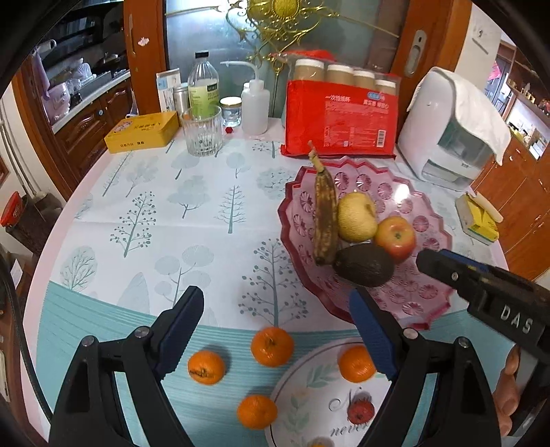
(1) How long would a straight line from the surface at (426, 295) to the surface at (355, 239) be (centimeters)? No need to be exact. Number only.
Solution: 13
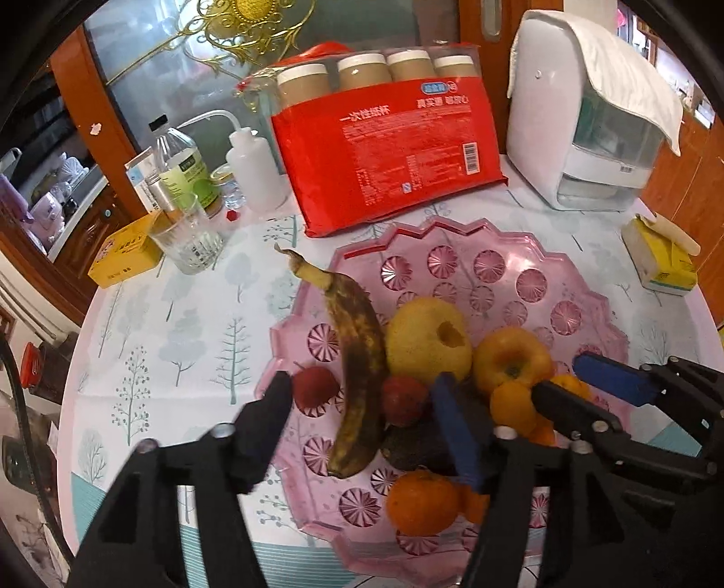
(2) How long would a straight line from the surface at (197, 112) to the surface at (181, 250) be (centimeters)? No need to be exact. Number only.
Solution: 27
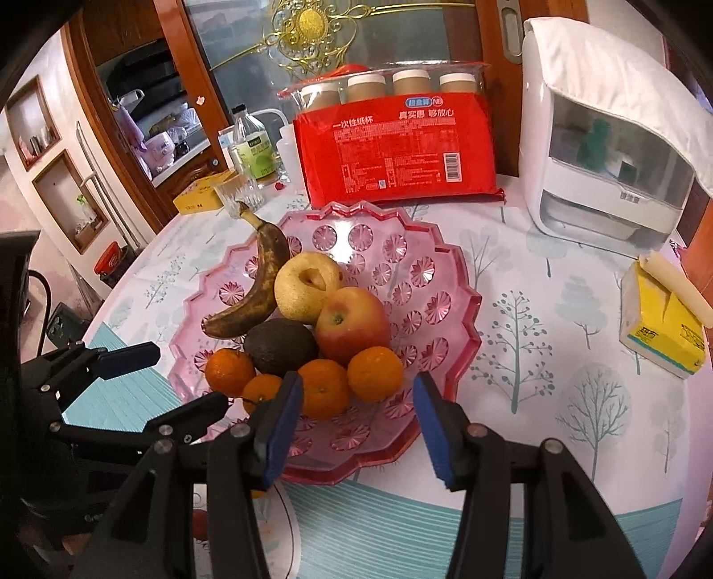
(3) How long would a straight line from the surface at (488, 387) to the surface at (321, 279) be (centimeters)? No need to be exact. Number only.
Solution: 18
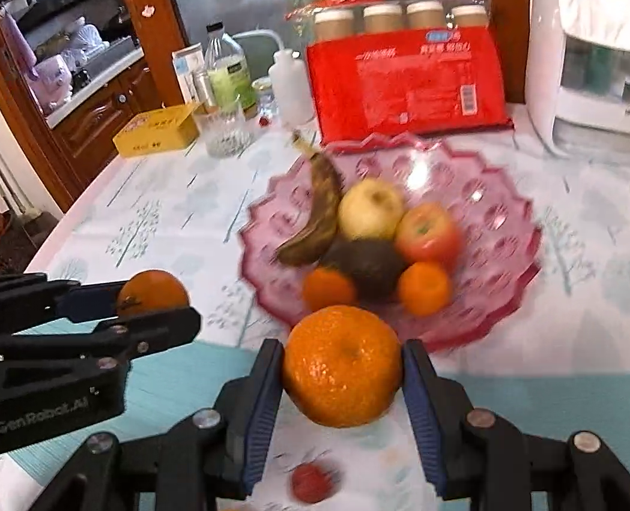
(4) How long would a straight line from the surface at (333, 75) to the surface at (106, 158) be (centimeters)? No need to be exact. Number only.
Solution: 139
